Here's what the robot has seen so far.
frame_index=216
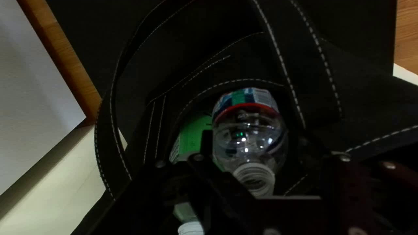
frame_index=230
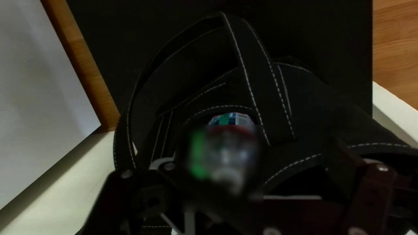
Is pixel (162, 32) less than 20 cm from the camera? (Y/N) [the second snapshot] N
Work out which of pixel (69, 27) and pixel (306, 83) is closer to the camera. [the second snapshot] Pixel (306, 83) is nearer the lens.
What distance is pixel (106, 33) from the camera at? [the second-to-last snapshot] Looks like 42.9 cm.
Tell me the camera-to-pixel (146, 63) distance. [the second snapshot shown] Close to 51.1 cm.
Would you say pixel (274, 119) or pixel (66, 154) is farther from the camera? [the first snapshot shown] My answer is pixel (66, 154).
